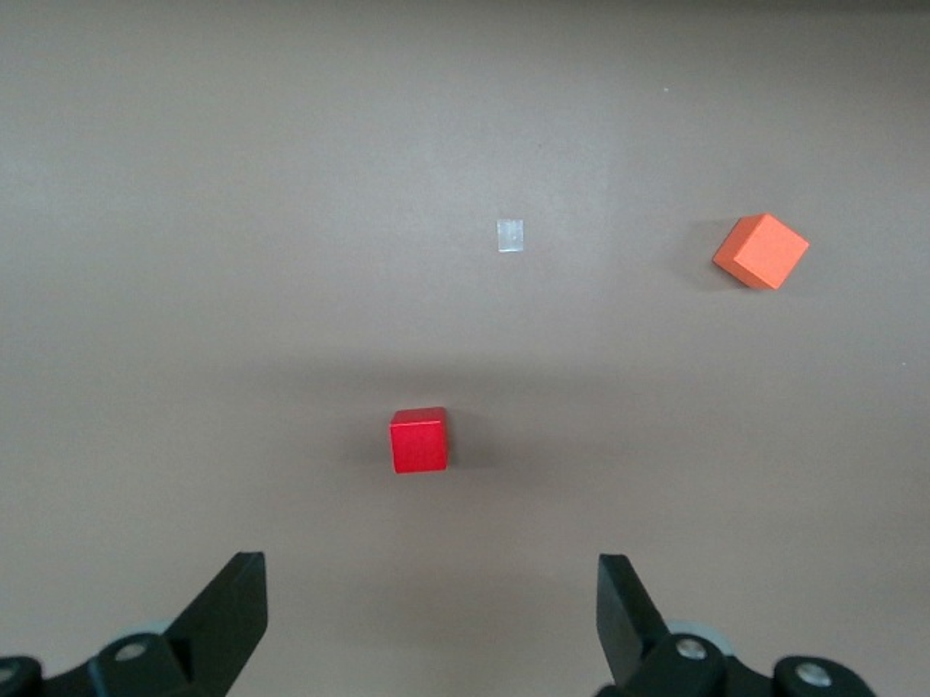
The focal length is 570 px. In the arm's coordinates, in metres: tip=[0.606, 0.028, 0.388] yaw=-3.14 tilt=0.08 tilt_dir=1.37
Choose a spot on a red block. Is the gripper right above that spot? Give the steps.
Red block: pixel (417, 429)
Spot straight below the gripper: (466, 349)
Gap right in the picture ≈ -0.044 m
Gap up in the picture ≈ -0.066 m
Picture right, in the arm's axes = (cos(yaw), sin(yaw)) = (cos(-3.14), sin(-3.14)) = (-1.000, -0.002)
Picture up, in the arm's axes = (-sin(yaw), cos(yaw)) = (0.002, -1.000)
Move = gap right × picture right + gap up × picture up = -0.044 × (-1.000, -0.002) + (-0.066) × (0.002, -1.000) = (0.044, 0.066) m
Goal = tip + move = (0.606, 0.028) + (0.044, 0.066) = (0.650, 0.094) m
Distance to move = √(0.044² + 0.066²) = 0.079 m
Lined up (within 0.02 m)? 0.079 ≥ 0.02, so no
